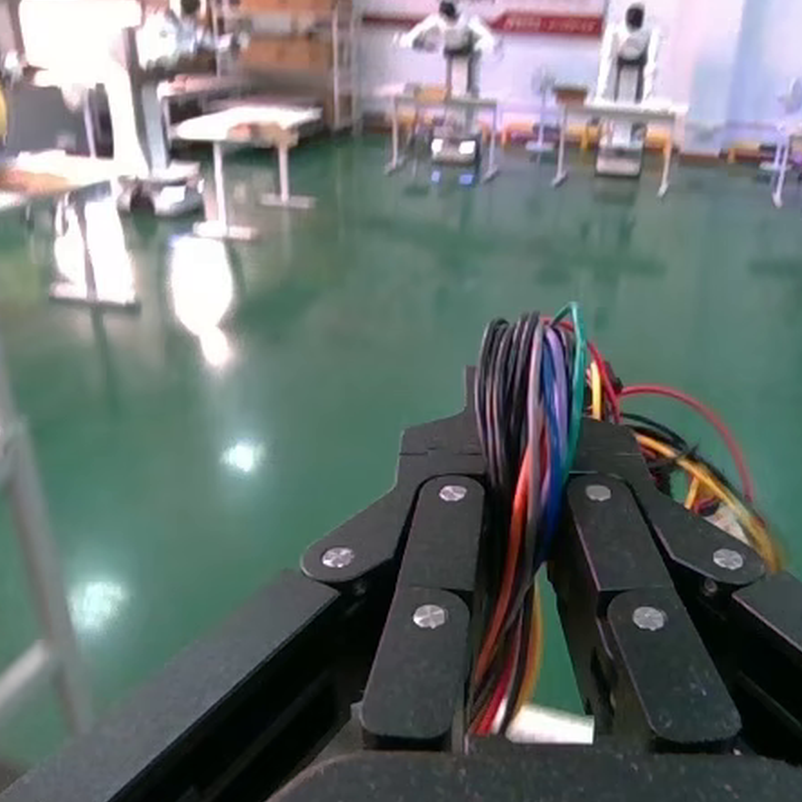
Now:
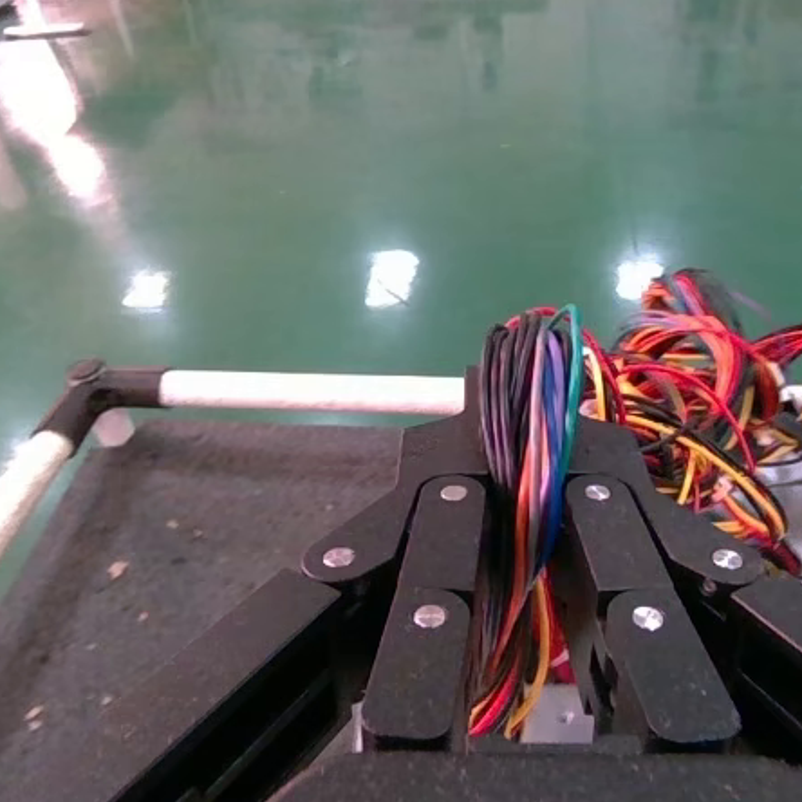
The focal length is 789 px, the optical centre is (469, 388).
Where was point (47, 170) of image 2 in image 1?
[196, 354]
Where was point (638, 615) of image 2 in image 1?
on the gripper
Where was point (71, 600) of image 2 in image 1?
out of view
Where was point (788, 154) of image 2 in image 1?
out of view
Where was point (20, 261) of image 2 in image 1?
[166, 437]
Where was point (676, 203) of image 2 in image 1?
[771, 482]
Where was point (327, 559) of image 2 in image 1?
on the gripper
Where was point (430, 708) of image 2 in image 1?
on the gripper
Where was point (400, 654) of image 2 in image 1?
on the gripper
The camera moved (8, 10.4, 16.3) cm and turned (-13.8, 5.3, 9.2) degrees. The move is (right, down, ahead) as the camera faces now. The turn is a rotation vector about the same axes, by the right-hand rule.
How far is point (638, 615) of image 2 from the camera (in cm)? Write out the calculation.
Same point in image 1: it moves with the camera, so can't triangulate
Depth by eye ≈ 9.6 cm
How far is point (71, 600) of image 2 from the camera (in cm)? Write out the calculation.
Same point in image 1: out of view, so can't triangulate
Depth by eye ≈ 52.2 cm
